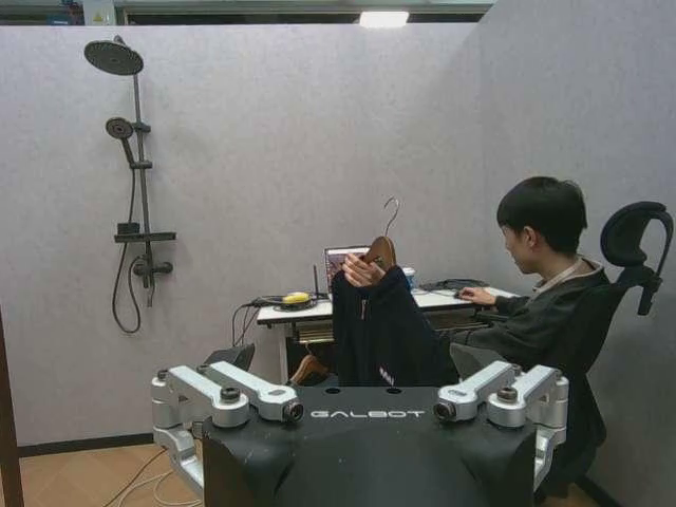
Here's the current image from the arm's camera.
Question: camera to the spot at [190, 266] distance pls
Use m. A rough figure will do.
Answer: 2.17 m

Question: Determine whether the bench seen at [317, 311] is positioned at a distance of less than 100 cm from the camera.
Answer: no

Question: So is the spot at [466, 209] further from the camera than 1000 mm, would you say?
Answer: yes

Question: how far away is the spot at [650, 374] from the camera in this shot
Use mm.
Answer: 1282 mm

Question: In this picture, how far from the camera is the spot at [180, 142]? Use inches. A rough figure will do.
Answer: 84 in

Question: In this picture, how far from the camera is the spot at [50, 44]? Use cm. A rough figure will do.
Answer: 204 cm

